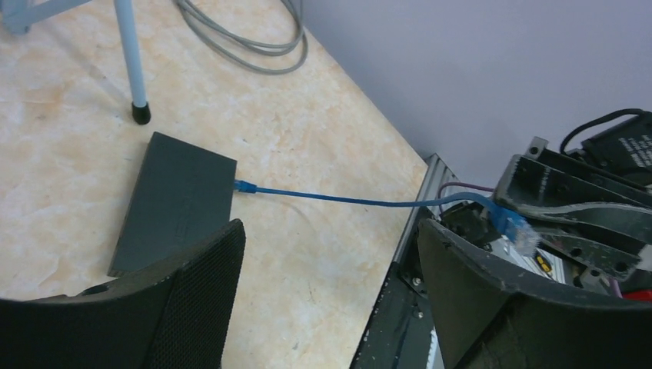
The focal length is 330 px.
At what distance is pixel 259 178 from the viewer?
464 mm

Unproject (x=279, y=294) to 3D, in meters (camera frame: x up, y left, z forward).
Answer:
(-0.133, 0.063, 0.403)

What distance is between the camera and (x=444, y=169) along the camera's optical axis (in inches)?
32.84

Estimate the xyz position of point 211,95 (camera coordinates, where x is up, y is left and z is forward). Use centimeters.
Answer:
(12.8, 17.4, 47.8)

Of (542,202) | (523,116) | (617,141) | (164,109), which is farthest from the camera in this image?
(523,116)

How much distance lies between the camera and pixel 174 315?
0.261ft

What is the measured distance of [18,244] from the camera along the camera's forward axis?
0.895 ft

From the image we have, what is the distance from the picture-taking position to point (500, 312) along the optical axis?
0.246 ft

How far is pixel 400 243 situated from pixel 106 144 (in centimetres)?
46.2

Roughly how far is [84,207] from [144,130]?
115mm

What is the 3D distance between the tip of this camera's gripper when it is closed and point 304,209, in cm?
34.4

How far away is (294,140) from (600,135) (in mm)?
394

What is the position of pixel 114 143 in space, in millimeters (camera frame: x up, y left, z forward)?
(45, 238, 361)

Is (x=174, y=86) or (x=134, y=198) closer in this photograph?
(x=134, y=198)

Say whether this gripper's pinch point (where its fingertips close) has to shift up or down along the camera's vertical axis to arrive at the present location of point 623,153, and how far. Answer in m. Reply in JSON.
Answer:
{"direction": "up", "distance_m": 0.046}

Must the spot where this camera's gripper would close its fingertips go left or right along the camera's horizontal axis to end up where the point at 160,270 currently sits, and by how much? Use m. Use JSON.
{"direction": "left", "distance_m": 0.046}

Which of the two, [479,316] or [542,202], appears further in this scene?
[542,202]

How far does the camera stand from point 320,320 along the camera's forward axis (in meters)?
0.421

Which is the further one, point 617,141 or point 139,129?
point 139,129

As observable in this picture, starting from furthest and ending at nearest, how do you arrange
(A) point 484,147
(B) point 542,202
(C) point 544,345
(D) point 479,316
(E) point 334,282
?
1. (A) point 484,147
2. (E) point 334,282
3. (B) point 542,202
4. (D) point 479,316
5. (C) point 544,345

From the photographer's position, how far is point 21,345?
0.145 feet

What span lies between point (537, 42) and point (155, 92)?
0.672 meters

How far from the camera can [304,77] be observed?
64.8 centimetres

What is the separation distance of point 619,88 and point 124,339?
82.6 centimetres

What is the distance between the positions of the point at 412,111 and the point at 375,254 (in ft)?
1.358

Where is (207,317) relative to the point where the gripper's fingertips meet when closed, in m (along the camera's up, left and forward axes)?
(-0.021, 0.038, -0.049)

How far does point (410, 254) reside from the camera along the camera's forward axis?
583mm
